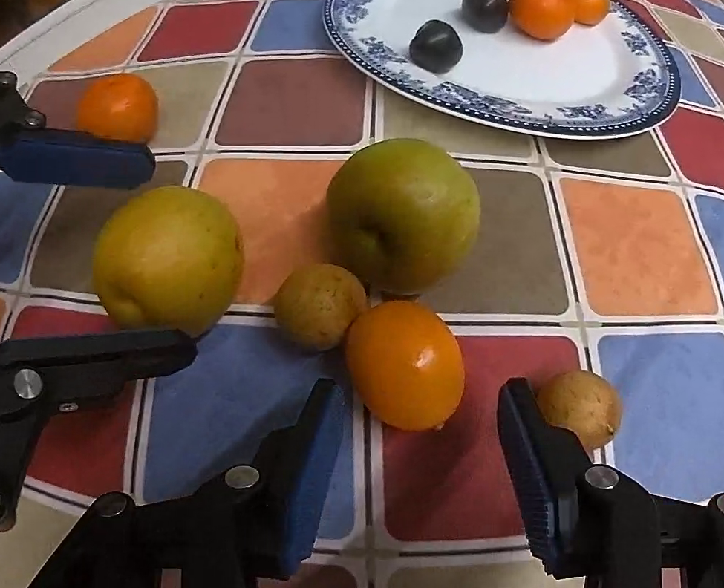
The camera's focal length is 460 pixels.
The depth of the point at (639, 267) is 16.0 cm.
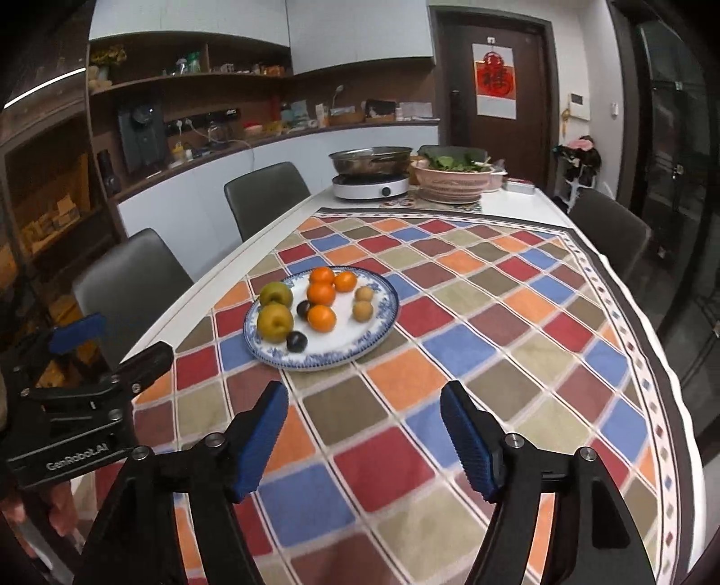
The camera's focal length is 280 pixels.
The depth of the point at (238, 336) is 36.4 cm.
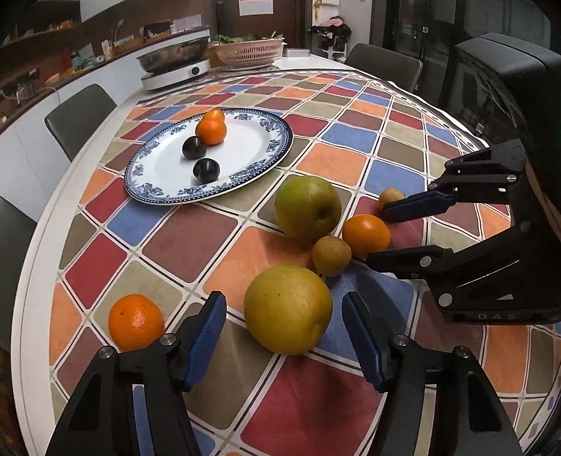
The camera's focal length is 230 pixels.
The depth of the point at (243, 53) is 54.1 cm.
